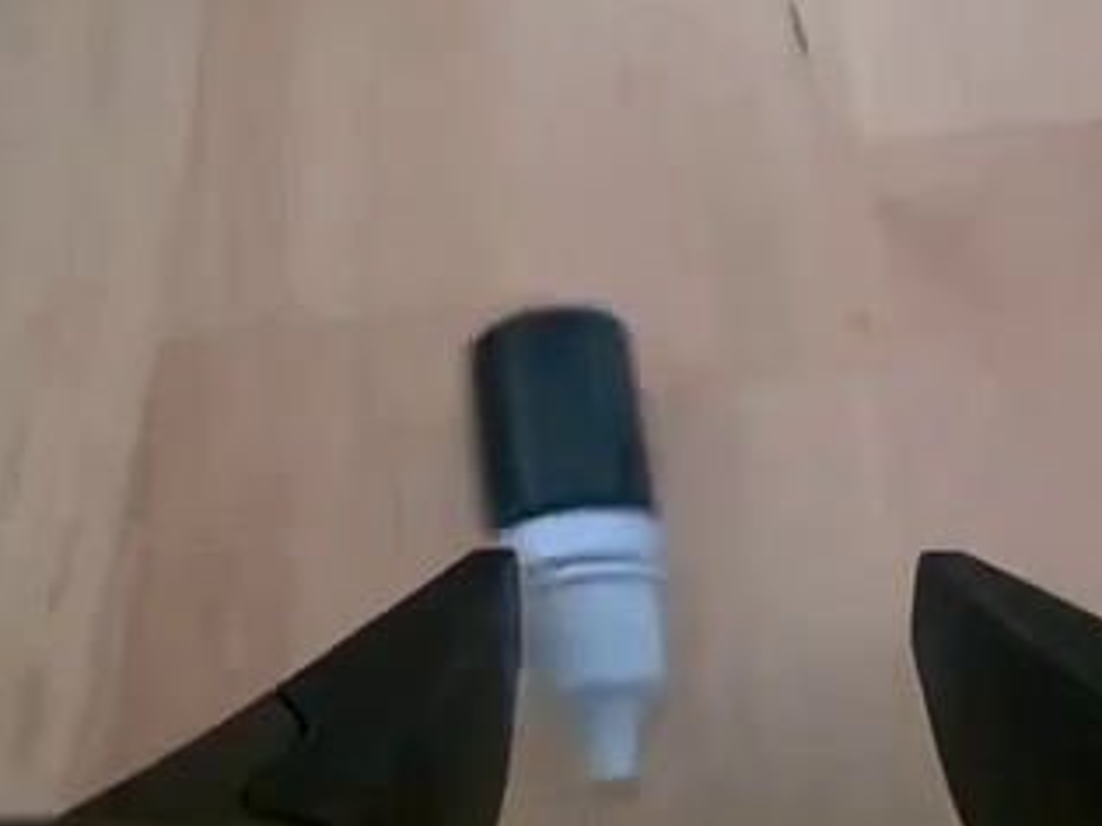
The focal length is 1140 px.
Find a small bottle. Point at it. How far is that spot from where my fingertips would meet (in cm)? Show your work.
Where the fingertips would meet: pixel (726, 611), depth ≈ 11.0 cm
Small bottle: pixel (554, 365), depth ≈ 12.3 cm
Ahead = object depth - fingertip depth = 12.3 - 11.0 = 1.3 cm
Right of the fingertips ≈ -1.7 cm
Down from the fingertips ≈ -2.4 cm
Distance = √(ahead² + right² + down²) = √(1.3² + (-1.7)² + (-2.4)²) = 3.2 cm
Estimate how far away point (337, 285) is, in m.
0.15
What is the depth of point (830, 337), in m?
0.14
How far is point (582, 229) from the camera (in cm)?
14.7
